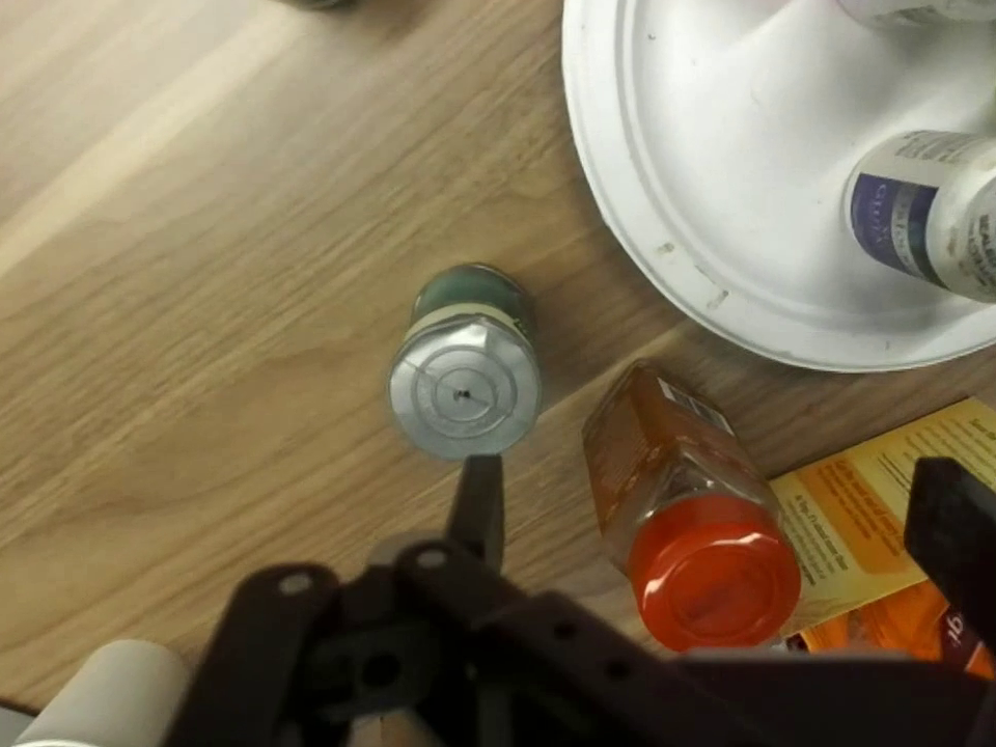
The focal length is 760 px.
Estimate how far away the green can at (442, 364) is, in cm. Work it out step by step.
Physical size: about 4.1 cm
Endpoints: (391, 371), (534, 353)
Apparent size = sqrt((534 - 391)^2 + (371 - 353)^2) = 144 px
Depth = focal length * physical size / apparent size = 760 * 4.1 / 144 = 21.6 cm
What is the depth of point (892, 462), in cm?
28.8
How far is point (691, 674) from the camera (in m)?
0.092
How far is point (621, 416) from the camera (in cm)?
26.1
